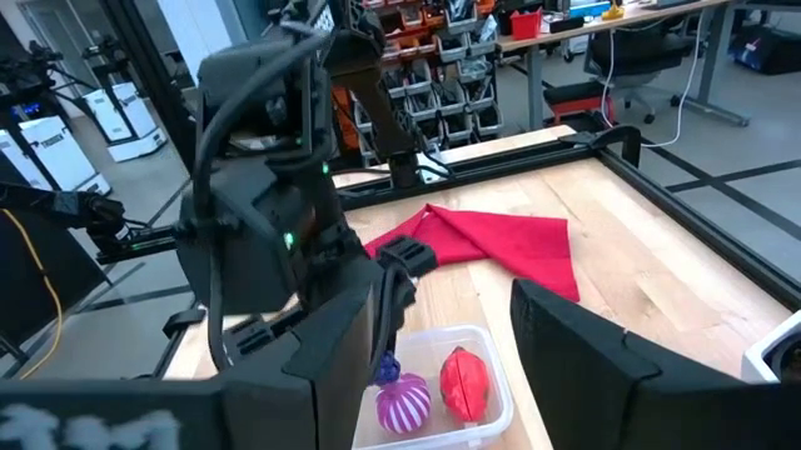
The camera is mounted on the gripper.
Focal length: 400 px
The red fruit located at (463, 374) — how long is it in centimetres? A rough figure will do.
6 centimetres
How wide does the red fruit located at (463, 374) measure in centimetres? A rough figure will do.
4 centimetres
